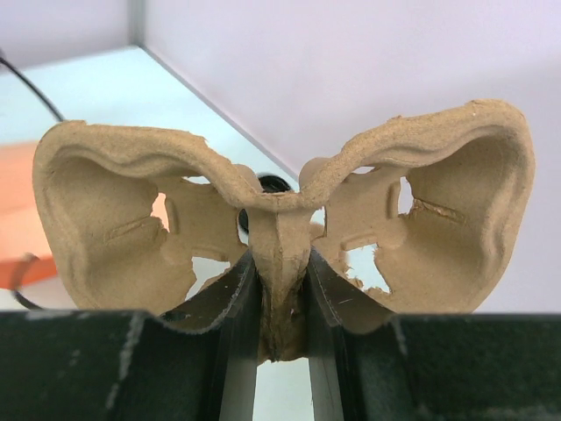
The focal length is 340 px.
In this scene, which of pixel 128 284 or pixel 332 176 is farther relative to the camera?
pixel 128 284

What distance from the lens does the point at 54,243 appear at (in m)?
0.145

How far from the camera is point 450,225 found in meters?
0.161

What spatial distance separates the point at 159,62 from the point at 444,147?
3.018ft

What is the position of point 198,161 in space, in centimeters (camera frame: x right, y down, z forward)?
(-2.7, -1.6, 10.6)

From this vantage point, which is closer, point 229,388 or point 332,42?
point 229,388

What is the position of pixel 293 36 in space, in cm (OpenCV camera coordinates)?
(1.6, -33.2, 64.1)

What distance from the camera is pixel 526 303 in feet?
2.032

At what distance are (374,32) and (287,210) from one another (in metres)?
0.550

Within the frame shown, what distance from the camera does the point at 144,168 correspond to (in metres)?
0.117

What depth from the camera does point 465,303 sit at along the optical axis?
0.159 m

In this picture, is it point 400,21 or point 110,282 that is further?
point 400,21

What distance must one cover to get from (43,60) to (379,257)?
0.901m

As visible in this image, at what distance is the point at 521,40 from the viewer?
446mm

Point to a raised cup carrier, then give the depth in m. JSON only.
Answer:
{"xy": [280, 211], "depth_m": 0.108}

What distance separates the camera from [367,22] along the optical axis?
0.550 m

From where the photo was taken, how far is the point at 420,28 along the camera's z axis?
1.671 ft

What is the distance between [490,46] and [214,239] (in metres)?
0.499
